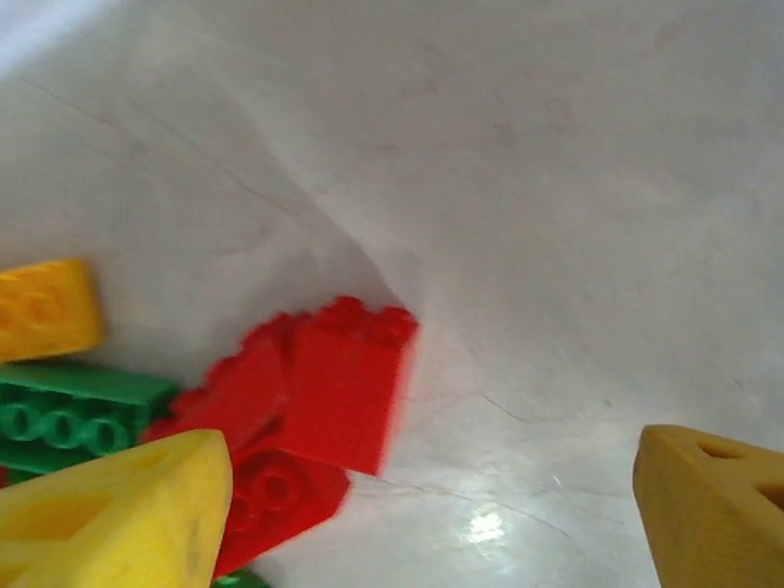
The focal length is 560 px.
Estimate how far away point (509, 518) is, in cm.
18.7
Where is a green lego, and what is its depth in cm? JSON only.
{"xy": [49, 416], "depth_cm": 18.6}
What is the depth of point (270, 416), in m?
0.163
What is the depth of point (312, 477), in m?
0.172
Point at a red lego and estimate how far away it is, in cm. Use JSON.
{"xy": [350, 356], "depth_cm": 15.6}
